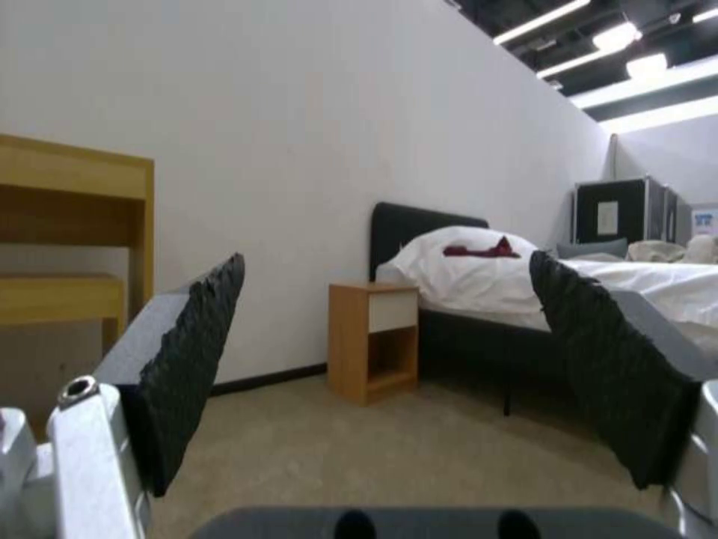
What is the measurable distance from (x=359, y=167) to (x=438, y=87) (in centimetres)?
94.9

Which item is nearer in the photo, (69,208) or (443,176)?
(69,208)

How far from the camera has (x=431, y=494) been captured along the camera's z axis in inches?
44.71

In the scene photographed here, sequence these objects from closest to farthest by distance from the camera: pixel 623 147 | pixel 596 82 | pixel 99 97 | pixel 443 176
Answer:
pixel 99 97, pixel 443 176, pixel 623 147, pixel 596 82

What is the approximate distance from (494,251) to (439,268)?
0.341m

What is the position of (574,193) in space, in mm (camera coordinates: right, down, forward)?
(2577, -692, 4384)

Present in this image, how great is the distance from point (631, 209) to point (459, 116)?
2.308m

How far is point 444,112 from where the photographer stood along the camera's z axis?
2867 millimetres

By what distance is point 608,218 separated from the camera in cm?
402.9

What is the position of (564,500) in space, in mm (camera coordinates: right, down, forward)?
(634, 537, 1128)

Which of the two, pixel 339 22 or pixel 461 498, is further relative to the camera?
pixel 339 22

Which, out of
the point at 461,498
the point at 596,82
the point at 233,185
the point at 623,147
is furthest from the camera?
the point at 596,82

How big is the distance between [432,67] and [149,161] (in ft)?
7.277

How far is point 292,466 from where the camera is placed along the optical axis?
1256mm

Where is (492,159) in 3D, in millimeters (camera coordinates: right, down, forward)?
(1193, -751, 3287)

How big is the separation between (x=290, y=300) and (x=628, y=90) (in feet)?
21.978

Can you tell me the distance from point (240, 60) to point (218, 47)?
11.4 centimetres

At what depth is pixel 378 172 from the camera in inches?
96.81

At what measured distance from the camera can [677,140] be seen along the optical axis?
4.596 metres

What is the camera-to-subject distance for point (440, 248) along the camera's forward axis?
2147 mm

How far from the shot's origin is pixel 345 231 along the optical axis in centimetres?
231.2

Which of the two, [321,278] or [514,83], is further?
[514,83]

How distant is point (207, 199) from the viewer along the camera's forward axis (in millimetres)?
1777
